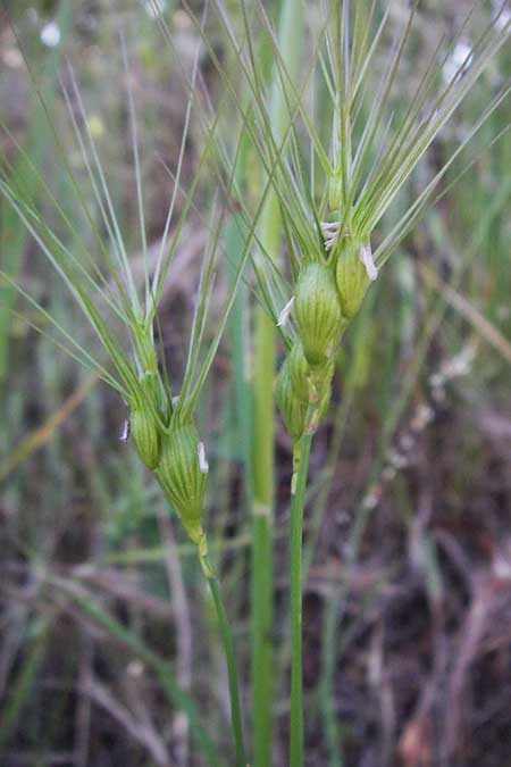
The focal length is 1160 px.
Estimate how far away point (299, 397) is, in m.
0.104
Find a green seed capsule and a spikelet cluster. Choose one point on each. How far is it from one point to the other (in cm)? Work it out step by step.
Green seed capsule: pixel (184, 476), depth ≈ 10.2 cm
Spikelet cluster: pixel (168, 447), depth ≈ 10.2 cm
Offset across the image ≈ 0.3 cm
Depth offset = 10.2 - 10.2 = 0.0 cm
Straight-line distance = √(offset across the image² + depth offset²) = √(0.3² + 0.0²) = 0.3 cm
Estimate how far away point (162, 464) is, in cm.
10.2
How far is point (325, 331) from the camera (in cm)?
9.8
